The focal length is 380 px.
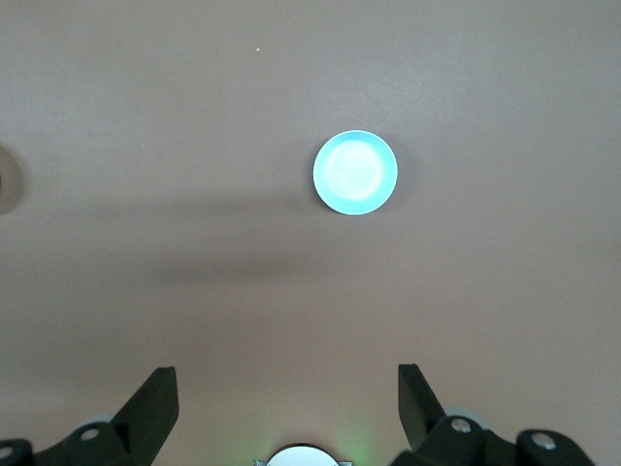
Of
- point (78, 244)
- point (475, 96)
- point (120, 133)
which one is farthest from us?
point (78, 244)

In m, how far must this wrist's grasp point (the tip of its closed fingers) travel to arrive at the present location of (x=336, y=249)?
0.454

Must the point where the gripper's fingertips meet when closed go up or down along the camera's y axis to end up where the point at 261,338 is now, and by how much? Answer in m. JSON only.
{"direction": "down", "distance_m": 0.123}

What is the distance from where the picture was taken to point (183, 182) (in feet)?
1.964

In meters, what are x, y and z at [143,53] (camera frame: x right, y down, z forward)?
(-0.253, -0.269, 0.554)

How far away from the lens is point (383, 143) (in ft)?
1.797

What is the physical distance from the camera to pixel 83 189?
61.0 centimetres

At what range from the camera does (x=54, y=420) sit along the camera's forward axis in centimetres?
72.6

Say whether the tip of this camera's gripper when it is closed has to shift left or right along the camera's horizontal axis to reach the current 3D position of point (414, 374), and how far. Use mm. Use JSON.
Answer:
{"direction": "right", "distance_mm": 48}

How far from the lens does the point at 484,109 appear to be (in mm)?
550

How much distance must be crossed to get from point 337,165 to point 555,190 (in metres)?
0.339

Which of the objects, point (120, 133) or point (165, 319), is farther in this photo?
point (165, 319)

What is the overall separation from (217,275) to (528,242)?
509 mm

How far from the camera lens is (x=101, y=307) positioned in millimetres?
662

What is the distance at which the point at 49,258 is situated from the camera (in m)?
0.644

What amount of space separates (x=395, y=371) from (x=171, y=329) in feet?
1.327

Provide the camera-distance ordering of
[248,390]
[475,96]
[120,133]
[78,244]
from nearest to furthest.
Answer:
[475,96] < [120,133] < [78,244] < [248,390]

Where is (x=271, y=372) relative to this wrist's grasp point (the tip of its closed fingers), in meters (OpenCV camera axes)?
(-0.065, 0.189, 0.513)

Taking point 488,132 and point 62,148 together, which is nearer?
point 488,132

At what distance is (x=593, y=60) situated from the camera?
1.730 feet

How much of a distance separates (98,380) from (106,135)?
450mm

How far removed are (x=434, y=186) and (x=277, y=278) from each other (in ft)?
0.956

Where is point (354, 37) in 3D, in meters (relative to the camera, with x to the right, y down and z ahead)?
(0.060, -0.283, 0.536)

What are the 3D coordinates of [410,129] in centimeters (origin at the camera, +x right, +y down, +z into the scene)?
(14.7, -15.7, 56.2)

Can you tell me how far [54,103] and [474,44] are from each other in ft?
2.090

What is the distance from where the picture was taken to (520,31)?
1.715 feet

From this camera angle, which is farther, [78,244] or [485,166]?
[78,244]
